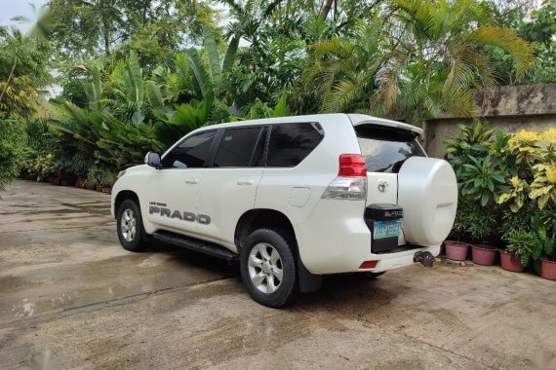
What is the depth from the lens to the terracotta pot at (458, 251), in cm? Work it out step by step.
Opposite edges: (444, 251), (468, 251)
True span across the view ≈ 32.6 cm
Span in the image = 468 - 444 = 24 px
Focal length ≈ 440 px
Distance from the camera = focal length * true span / span in the image = 440 * 32.6 / 24 = 597.7 cm
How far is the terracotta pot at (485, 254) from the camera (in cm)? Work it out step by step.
Opposite edges: (471, 255), (496, 255)
True span across the view ≈ 33.7 cm
Span in the image = 496 - 471 = 25 px
Distance from the camera = focal length * true span / span in the image = 440 * 33.7 / 25 = 593.1 cm
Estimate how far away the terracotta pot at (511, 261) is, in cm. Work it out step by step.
Opposite edges: (500, 264), (522, 264)
True span across the view ≈ 27.3 cm
Span in the image = 522 - 500 = 22 px
Distance from the camera = focal length * true span / span in the image = 440 * 27.3 / 22 = 546.0 cm
